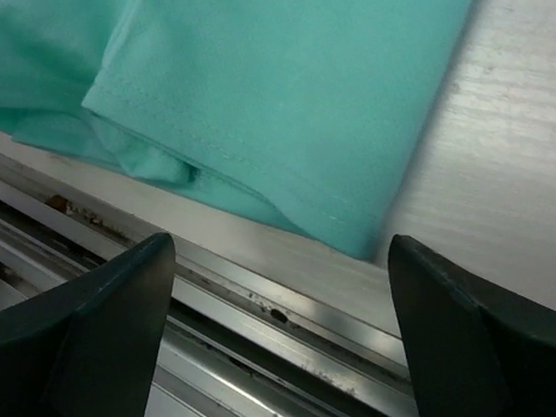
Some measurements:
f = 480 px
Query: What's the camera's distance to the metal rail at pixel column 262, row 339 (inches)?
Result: 7.1 inches
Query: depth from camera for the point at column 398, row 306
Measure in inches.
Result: 5.4 inches
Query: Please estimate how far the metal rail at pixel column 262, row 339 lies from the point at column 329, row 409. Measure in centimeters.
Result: 3.4 centimeters
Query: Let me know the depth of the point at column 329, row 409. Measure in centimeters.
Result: 16.9 centimeters
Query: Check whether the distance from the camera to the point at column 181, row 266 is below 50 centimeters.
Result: yes
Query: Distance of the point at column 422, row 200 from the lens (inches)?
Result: 5.9 inches
